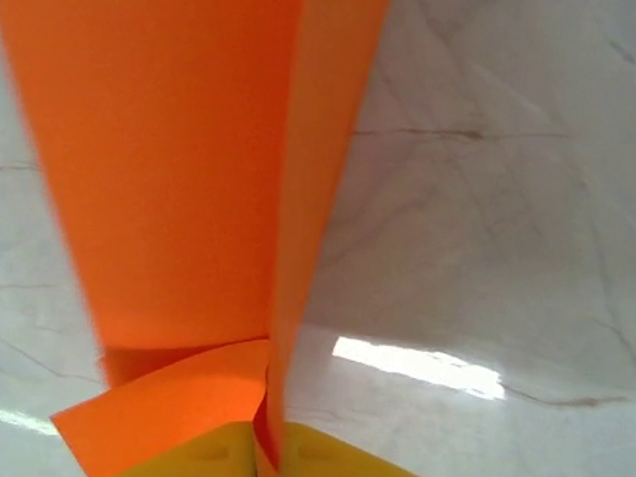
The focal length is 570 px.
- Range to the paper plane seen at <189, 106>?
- Around 10.4 centimeters
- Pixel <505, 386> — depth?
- Around 11.1 centimeters
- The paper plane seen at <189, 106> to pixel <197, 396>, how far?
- Around 6.1 centimeters
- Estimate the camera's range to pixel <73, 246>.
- Around 11.7 centimeters
